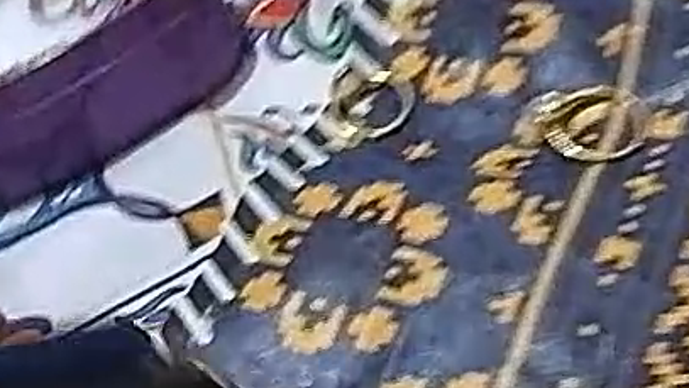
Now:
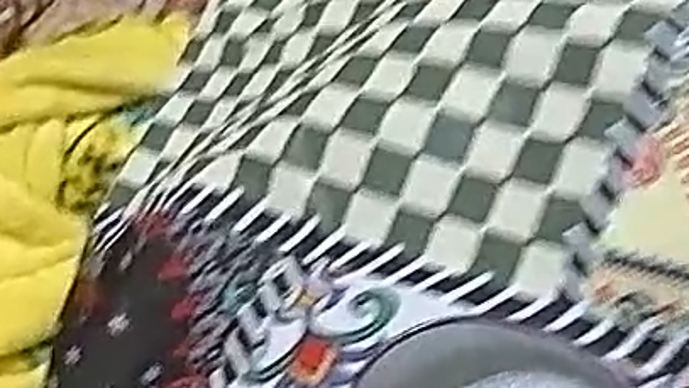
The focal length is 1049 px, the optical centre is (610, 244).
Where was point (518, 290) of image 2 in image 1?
out of view
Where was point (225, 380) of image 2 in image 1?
out of view
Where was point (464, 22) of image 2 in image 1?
out of view
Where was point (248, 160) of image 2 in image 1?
out of view
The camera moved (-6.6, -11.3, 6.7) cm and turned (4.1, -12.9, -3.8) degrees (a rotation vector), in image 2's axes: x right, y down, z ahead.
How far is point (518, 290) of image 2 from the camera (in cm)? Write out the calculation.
Match in image 1: out of view, so can't triangulate
Depth by eye ≈ 27.3 cm
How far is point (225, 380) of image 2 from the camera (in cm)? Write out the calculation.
Match in image 1: out of view, so can't triangulate
Depth by eye ≈ 27.7 cm
